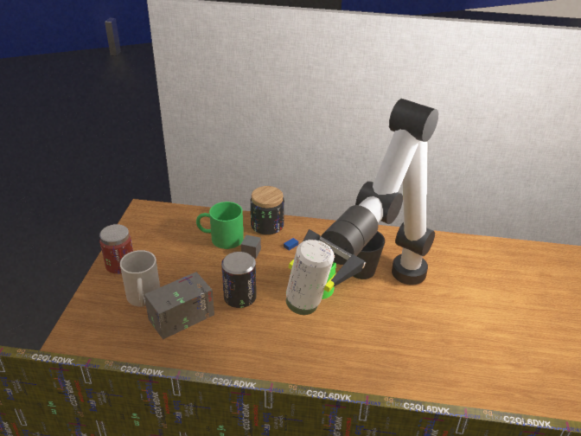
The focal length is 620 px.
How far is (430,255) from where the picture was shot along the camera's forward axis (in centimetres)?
154.6

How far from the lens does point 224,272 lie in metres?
1.340

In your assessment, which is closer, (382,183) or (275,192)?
(382,183)

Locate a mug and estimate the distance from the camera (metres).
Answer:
(224, 229), 1.516 metres

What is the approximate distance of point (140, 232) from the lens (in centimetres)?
160.2

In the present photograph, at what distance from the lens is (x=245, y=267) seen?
1335 millimetres

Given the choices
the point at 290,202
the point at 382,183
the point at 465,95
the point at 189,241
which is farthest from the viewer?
the point at 290,202

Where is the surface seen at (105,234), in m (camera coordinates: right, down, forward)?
(-0.424, 0.039, 1.428)

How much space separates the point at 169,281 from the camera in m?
1.456

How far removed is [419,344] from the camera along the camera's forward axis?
131.3cm

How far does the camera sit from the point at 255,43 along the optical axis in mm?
1726

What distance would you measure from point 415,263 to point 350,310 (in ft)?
0.634

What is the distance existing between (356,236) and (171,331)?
0.489 metres

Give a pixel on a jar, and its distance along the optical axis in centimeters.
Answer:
(267, 210), 154.7 centimeters

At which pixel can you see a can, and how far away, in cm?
[239,279], 133.3 cm

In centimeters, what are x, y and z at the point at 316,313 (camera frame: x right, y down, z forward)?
(5.7, 21.3, 138.1)

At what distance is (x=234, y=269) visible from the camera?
133.0 cm

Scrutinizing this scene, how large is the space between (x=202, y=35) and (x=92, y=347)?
0.910m

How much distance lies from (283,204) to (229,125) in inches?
17.43

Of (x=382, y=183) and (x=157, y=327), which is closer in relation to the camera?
(x=382, y=183)
